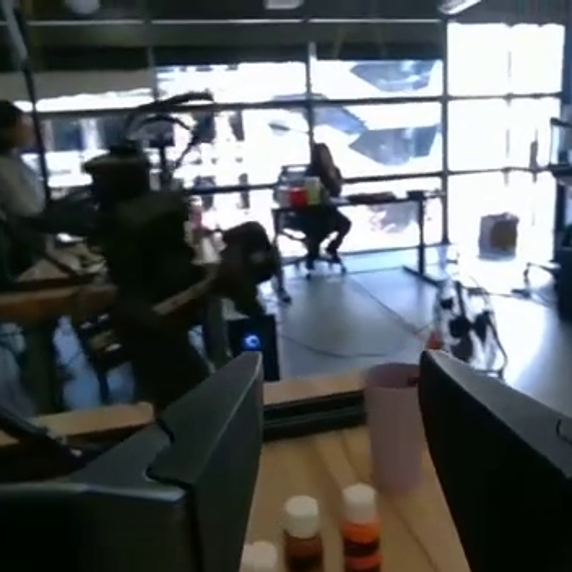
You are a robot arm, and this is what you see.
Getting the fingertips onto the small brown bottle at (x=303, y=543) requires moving eleven millimetres to the left, two hundred eighty-six millimetres down and two hundred twenty-seven millimetres forward.
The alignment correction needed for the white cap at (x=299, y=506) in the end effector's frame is thirteen millimetres to the left and two hundred sixty-two millimetres down.
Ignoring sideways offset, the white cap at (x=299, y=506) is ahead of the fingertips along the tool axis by two hundred forty-three millimetres.
